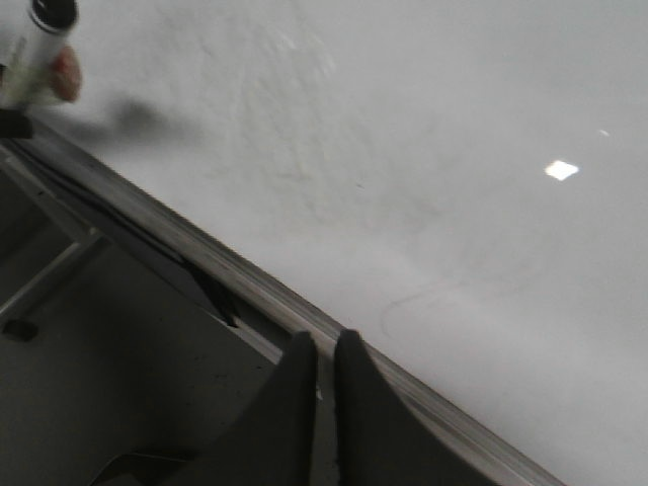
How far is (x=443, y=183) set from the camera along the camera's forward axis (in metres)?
0.208

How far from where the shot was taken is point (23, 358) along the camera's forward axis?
121.2cm

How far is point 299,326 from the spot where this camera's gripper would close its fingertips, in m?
0.138

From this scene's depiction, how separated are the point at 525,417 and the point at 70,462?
1167mm

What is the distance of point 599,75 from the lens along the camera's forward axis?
0.570 feet

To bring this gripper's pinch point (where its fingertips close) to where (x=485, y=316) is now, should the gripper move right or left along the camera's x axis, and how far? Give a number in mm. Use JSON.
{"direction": "right", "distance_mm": 66}

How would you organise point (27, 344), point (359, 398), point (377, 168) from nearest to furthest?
1. point (359, 398)
2. point (377, 168)
3. point (27, 344)

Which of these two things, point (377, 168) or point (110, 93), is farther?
point (110, 93)

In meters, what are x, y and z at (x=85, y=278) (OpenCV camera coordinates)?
(-0.624, 0.120, 1.285)

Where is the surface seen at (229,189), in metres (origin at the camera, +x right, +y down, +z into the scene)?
(-0.053, -0.023, 0.266)

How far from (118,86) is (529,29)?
22.3cm

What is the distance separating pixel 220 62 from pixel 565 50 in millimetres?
159

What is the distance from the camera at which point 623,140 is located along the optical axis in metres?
0.174

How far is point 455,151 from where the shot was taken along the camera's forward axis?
0.203 m

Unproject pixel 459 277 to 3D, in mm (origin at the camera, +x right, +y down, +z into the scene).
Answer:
(56, 20, 213)

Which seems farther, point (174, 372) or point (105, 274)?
point (105, 274)

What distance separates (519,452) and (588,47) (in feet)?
0.538

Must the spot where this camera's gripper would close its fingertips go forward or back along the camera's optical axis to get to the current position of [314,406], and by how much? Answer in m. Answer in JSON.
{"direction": "back", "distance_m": 0.032}

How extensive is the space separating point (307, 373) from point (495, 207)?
13.5cm

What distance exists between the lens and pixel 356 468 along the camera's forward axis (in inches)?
2.50

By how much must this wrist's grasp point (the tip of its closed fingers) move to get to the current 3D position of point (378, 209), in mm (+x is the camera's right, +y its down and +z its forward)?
(22, -42, 108)

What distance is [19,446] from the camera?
1129 millimetres

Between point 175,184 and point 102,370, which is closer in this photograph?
point 175,184

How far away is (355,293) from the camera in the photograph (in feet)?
0.785

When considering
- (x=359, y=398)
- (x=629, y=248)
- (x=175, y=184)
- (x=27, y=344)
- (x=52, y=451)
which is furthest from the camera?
(x=27, y=344)

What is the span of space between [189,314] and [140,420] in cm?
25.0

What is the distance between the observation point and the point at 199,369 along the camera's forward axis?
1123 millimetres
